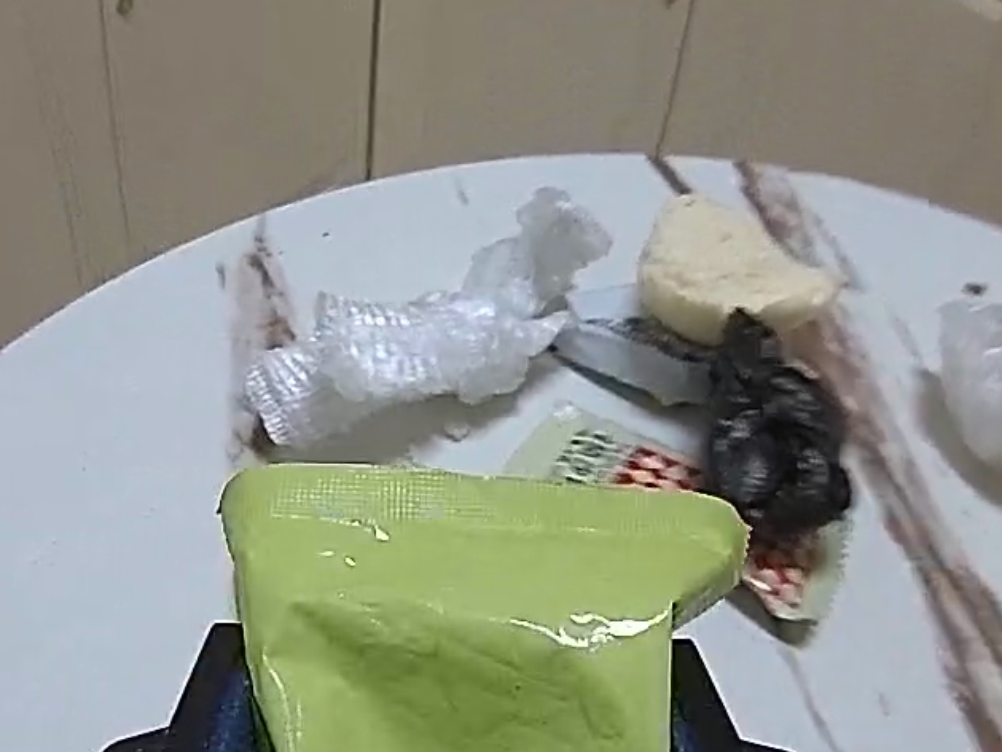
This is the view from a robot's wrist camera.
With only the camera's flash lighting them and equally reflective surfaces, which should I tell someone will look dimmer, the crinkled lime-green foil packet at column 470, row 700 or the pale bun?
The pale bun

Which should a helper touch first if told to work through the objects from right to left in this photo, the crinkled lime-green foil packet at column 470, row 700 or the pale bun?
The pale bun

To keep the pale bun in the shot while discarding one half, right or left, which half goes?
Left

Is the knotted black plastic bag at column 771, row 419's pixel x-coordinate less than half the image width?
No

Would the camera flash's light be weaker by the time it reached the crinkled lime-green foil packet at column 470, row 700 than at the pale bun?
No

